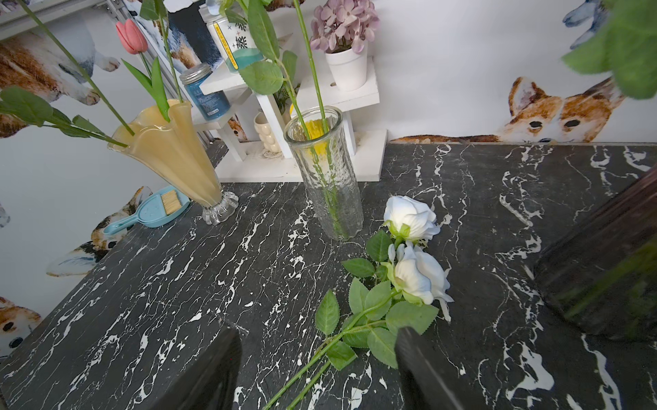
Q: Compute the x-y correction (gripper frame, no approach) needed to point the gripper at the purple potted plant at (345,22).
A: right 3.3 centimetres, up 16.0 centimetres
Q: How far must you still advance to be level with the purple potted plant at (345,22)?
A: 32.3 centimetres
